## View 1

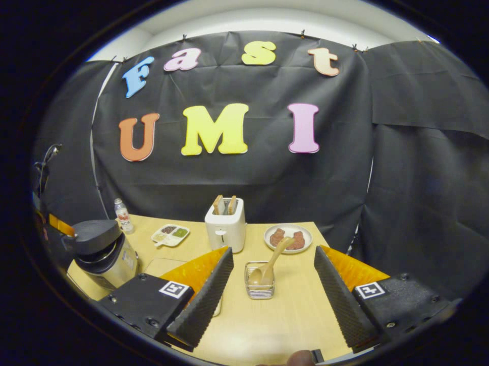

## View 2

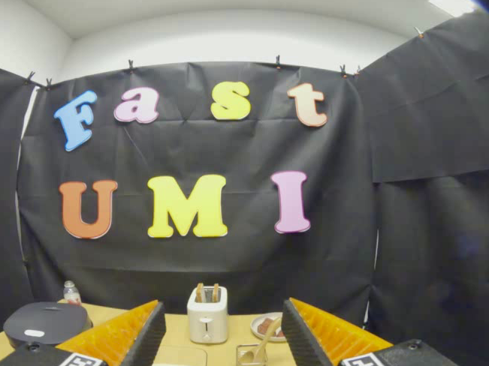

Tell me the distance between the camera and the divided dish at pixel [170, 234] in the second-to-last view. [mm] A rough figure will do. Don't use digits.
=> six hundred seventy-five millimetres
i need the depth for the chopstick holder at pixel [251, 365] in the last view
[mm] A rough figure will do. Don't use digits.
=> four hundred twenty-six millimetres
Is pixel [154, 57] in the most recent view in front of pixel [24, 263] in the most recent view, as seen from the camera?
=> no
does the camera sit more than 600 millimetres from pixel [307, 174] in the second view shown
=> yes
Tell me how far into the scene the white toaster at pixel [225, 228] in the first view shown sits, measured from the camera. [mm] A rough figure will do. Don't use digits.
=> five hundred thirty-eight millimetres
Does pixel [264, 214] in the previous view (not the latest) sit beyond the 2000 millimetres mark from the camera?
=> no
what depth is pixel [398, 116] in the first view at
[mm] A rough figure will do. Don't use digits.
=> five hundred fifteen millimetres
